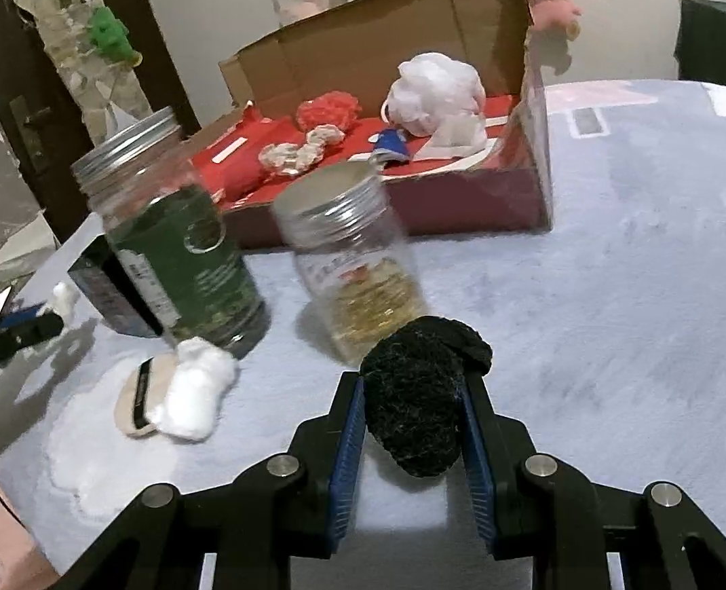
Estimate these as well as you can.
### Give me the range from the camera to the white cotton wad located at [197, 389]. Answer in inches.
The depth is 6.9 in.

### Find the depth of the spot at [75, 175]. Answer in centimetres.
The depth is 15.4 cm.

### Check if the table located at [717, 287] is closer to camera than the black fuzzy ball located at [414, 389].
no

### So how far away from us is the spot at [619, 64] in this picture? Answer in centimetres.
Approximately 93.6 cm.

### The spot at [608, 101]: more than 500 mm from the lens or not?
no

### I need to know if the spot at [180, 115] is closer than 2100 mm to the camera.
yes

